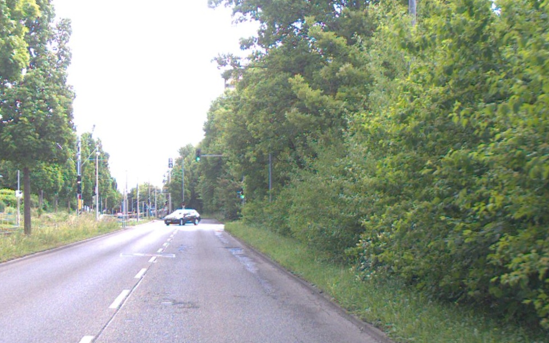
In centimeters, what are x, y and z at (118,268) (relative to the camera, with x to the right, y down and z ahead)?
(-402, 239, 2293)

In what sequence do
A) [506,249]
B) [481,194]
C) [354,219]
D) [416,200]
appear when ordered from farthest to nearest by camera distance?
[354,219], [416,200], [481,194], [506,249]

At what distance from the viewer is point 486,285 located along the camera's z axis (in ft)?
30.2

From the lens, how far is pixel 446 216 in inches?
351

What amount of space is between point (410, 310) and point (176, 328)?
3.07 meters

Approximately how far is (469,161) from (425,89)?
484 cm

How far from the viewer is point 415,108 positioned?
10990mm

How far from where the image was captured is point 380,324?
37.5 ft

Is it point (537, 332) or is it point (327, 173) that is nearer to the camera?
point (537, 332)

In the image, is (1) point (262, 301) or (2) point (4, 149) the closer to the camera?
(1) point (262, 301)

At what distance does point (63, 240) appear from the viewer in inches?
1446

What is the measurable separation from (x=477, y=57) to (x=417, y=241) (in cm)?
235

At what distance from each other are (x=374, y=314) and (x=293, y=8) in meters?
16.7

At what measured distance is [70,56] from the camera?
34.7 metres

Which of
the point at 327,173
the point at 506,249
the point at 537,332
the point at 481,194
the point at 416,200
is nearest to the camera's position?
the point at 506,249

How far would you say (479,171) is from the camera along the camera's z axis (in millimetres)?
9447

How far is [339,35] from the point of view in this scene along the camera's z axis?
27794 mm

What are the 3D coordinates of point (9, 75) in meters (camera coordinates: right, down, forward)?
(-6.40, -2.22, 21.46)

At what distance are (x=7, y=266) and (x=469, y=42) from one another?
15982 mm

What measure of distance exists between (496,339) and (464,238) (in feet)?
5.03

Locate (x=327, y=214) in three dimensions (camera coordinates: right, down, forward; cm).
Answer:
(123, 96, 2118)

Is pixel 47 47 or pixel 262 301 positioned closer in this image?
pixel 262 301

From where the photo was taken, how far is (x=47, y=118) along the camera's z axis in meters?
32.3
